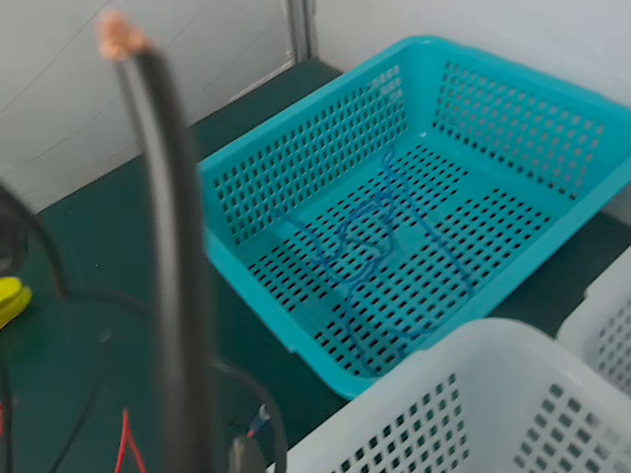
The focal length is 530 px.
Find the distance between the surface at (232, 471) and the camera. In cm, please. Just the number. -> 8.8
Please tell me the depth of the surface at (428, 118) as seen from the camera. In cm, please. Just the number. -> 64.2
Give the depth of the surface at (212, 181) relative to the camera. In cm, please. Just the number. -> 49.8
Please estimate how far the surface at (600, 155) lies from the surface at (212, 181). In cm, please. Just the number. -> 34.6
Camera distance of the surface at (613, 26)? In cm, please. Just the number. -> 48.5
